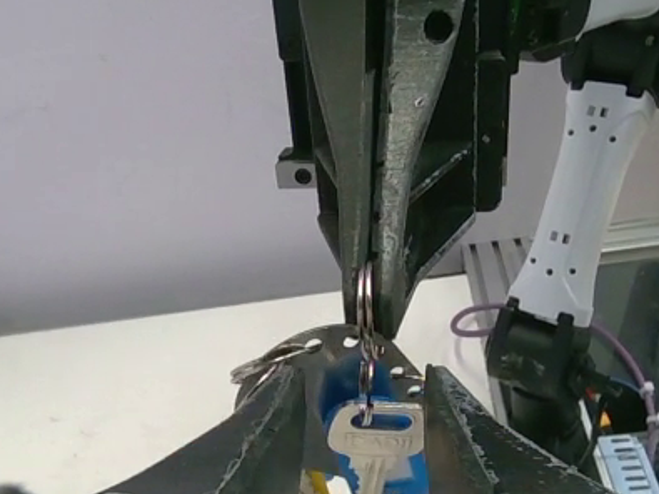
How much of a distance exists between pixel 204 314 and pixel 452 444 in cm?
79.0

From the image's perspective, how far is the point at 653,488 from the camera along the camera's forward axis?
1.771 feet

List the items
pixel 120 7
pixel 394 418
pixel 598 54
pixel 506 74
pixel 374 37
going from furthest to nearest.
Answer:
pixel 120 7 → pixel 598 54 → pixel 506 74 → pixel 374 37 → pixel 394 418

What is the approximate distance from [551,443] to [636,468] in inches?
3.04

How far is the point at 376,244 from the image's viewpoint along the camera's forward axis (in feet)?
0.512

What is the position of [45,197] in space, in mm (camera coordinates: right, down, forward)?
(-355, -60, 846)

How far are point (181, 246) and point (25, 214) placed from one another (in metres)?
0.200

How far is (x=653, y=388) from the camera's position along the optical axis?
2.010 feet

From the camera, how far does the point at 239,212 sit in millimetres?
839

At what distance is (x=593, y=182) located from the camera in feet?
1.668

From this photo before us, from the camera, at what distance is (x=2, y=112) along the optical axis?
0.778m

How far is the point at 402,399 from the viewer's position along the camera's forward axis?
150mm

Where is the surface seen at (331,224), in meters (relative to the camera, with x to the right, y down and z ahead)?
(0.001, -0.007, 0.211)

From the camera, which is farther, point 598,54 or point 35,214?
point 35,214

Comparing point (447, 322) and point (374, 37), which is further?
point (447, 322)

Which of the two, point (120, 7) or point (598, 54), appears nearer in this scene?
point (598, 54)

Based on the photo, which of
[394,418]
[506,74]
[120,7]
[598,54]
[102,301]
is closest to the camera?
[394,418]

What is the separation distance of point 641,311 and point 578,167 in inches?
11.41

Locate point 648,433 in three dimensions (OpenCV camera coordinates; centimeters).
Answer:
(29.9, 17.4, 58.5)

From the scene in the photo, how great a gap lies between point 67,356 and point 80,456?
0.180 meters

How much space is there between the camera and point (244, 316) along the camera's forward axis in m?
0.841

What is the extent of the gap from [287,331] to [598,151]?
434 millimetres

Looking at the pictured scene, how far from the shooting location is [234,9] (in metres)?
0.689
